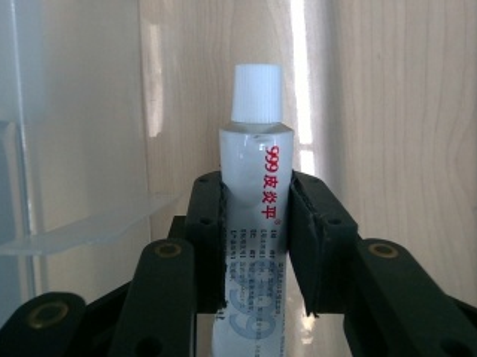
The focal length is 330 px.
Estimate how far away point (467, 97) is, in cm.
15.4
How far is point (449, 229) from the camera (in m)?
0.158
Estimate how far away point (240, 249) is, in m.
0.093
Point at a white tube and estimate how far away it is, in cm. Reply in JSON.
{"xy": [255, 139], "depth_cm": 8.8}
